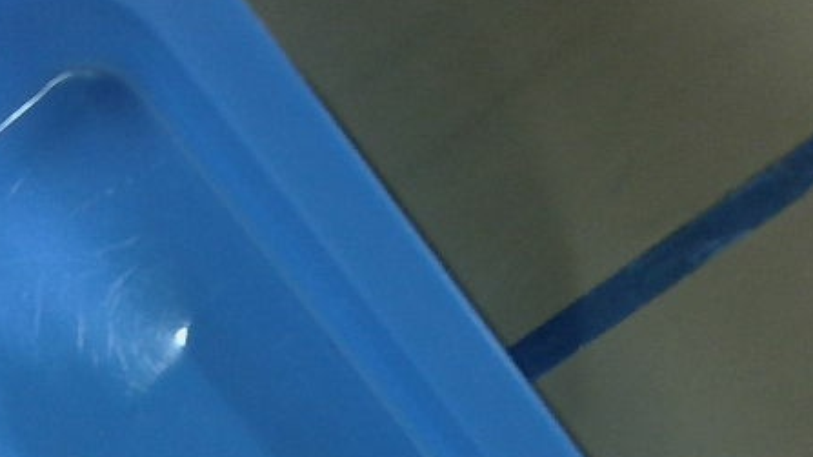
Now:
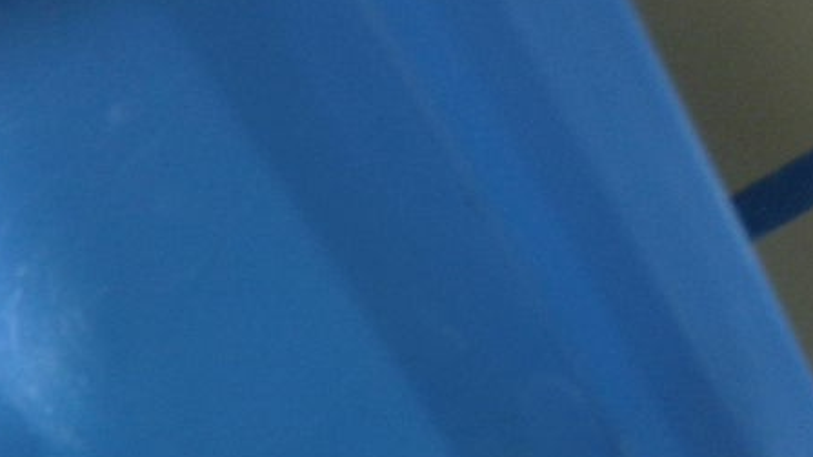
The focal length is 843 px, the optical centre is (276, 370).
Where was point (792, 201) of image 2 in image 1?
[604, 316]
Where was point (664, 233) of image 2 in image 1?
[458, 380]
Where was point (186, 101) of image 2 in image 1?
[93, 300]
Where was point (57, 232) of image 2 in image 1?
[7, 409]
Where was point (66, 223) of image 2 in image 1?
[13, 401]
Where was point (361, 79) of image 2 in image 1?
[226, 268]
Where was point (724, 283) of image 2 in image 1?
[513, 412]
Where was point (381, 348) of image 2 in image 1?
out of view
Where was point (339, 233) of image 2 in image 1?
[227, 386]
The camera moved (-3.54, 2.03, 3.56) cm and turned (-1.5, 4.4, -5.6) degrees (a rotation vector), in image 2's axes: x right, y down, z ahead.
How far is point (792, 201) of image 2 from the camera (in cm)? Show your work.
In image 1: (604, 316)
Lens distortion: small
With the camera's turn undone = (604, 316) rotated by (1.5, -4.4, 5.6) degrees = (537, 324)
Disparity in x = 537 - 792 = -255 px
Pixels from centre = 537 - 276 = 261 px
Depth = (focal length * move right - pixels from centre * move ahead) / disparity = (843 * (-3.54) - 261 * 3.56) / (-255) = (-2984.22 - 929.16) / (-255) = -3913.38 / (-255) = 15.3 cm
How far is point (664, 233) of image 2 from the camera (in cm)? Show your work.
In image 1: (458, 380)
Lens distortion: small
With the camera's turn undone = (458, 380) rotated by (1.5, -4.4, 5.6) degrees = (391, 372)
Disparity in x = 391 - 664 = -273 px
Pixels from centre = 391 - 276 = 115 px
Depth = (focal length * move right - pixels from centre * move ahead) / disparity = (843 * (-3.54) - 115 * 3.56) / (-273) = (-2984.22 - 409.4) / (-273) = -3393.62 / (-273) = 12.4 cm
